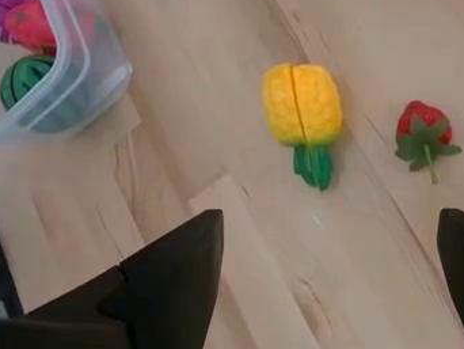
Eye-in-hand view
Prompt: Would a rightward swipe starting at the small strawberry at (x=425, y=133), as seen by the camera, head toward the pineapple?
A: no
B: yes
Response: A: no

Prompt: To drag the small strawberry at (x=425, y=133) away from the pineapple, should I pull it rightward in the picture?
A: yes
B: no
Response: A: yes

